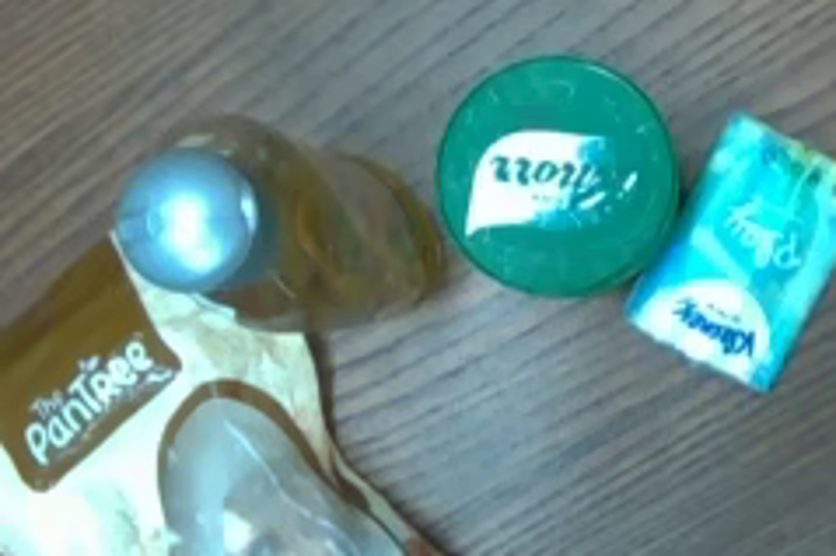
1. Direction check: does moving the teal wipes packet at <732, 288> to the green-lidded jar at <561, 176> mean going left or right in the image?
left
2. Compared with the green-lidded jar at <561, 176>, is the teal wipes packet at <732, 288> down or up in the picture?
down
3. With the gripper fingers opening to 3cm, is the green-lidded jar at <561, 176> narrow enough to fit between them?
No.
